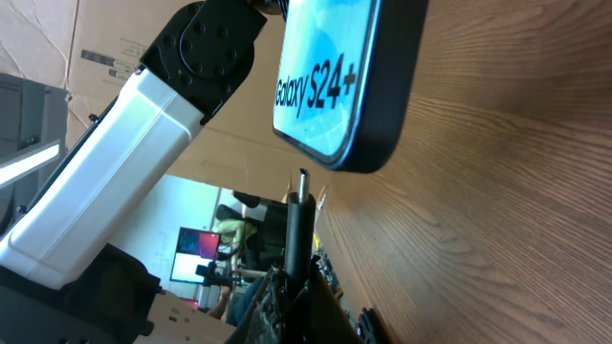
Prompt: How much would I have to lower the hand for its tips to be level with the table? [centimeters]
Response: 27.4 cm.

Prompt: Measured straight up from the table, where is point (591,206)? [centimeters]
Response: 0.0 cm.

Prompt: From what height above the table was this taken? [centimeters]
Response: 30.7 cm.

